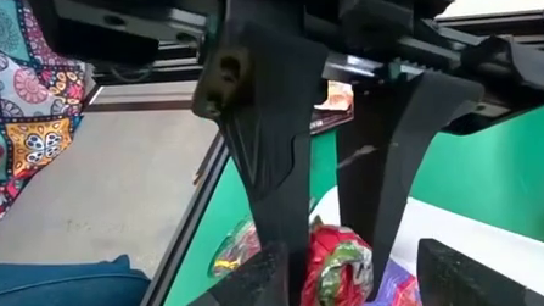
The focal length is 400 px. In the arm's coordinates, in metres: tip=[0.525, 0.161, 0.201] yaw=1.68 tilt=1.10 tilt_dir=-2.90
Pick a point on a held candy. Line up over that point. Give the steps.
Held candy: pixel (334, 272)
Spot straight below the gripper: (354, 284)
Gap right in the picture ≈ -0.005 m
Gap up in the picture ≈ 0.003 m
Picture right, in the arm's axes = (cos(yaw), sin(yaw)) = (cos(1.68), sin(1.68)) = (-0.109, 0.994)
Picture up, in the arm's axes = (-sin(yaw), cos(yaw)) = (-0.994, -0.109)
Move = gap right × picture right + gap up × picture up = -0.005 × (-0.109, 0.994) + 0.003 × (-0.994, -0.109) = (-0.002, -0.005) m
New position = tip + move = (0.525, 0.161) + (-0.002, -0.005) = (0.523, 0.156) m
Distance to move = √((-0.002)² + (-0.005)²) = 0.005 m
Lined up before the move (within 0.02 m)? 0.005 < 0.02, so yes
